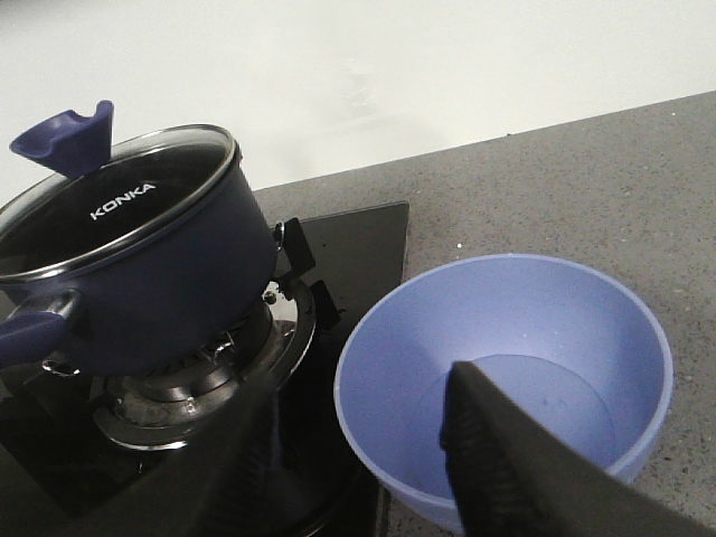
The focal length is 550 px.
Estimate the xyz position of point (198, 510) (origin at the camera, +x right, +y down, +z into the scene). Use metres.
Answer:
(-0.020, 0.031, 0.067)

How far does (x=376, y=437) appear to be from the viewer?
10.79 inches

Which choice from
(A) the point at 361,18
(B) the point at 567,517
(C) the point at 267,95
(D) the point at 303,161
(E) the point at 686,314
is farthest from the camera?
(D) the point at 303,161

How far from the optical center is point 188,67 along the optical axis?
56.6 centimetres

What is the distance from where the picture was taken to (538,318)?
1.026 feet

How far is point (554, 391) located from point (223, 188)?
219 mm

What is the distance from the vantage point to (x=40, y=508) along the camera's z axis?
355mm

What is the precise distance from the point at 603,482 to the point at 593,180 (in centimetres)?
44.9

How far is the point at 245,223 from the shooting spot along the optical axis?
344mm

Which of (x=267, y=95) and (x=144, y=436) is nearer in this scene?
(x=144, y=436)

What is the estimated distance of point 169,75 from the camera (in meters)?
0.572

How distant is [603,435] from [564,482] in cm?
23.1

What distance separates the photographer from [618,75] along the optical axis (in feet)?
1.829

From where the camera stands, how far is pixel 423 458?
29.0cm

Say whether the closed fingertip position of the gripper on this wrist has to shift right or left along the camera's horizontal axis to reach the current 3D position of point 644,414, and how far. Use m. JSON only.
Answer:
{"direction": "right", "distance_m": 0.117}

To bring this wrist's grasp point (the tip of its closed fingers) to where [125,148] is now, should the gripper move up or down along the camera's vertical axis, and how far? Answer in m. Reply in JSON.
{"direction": "up", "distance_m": 0.109}

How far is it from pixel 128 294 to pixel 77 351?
56 millimetres

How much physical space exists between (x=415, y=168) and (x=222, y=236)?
1.015 feet

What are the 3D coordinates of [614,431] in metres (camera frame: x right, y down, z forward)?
(0.122, 0.084, 0.267)

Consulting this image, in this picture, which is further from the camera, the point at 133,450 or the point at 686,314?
the point at 133,450

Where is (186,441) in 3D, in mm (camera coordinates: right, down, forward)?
(-113, 118, 353)

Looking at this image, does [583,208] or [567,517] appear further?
[583,208]

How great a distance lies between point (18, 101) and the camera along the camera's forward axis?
0.593 m

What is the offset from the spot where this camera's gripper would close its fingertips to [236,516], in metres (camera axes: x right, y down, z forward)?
(-0.019, 0.006, -0.036)

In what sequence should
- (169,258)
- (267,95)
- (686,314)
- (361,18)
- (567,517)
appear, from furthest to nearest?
1. (267,95)
2. (361,18)
3. (686,314)
4. (169,258)
5. (567,517)

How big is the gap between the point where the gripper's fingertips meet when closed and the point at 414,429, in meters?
0.199

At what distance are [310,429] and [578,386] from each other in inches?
6.32
